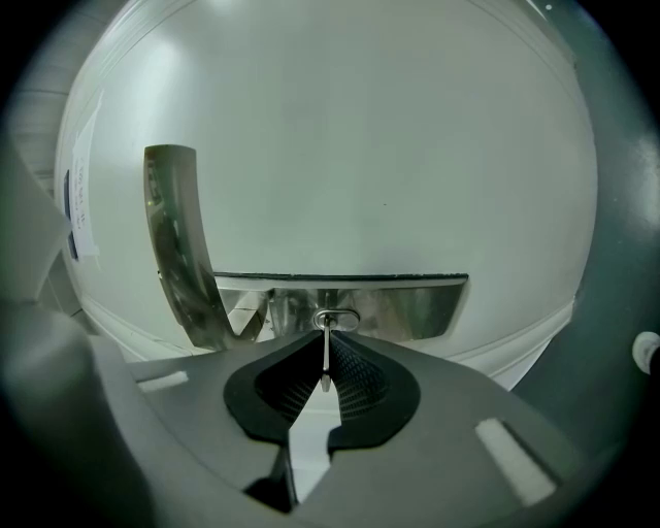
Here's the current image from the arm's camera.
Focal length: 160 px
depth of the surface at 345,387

The range from the camera to the surface at 345,387 is 3.1 inches.

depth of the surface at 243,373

The range from the camera to the surface at 243,373 is 2.1 inches.

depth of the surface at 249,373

The range from the camera to the surface at 249,373 is 2.1 inches.

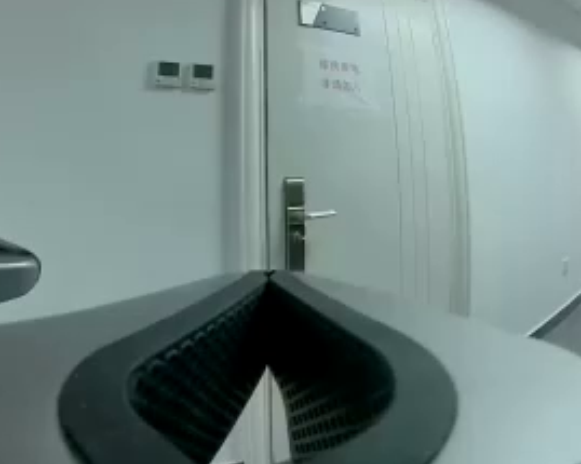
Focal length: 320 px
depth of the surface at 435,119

The range from the camera to the surface at 435,119 is 50.9 inches.

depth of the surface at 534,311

The range from the camera to the surface at 534,311 is 71.2 inches.

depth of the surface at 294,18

The range from the camera to the surface at 294,18 is 38.7 inches.

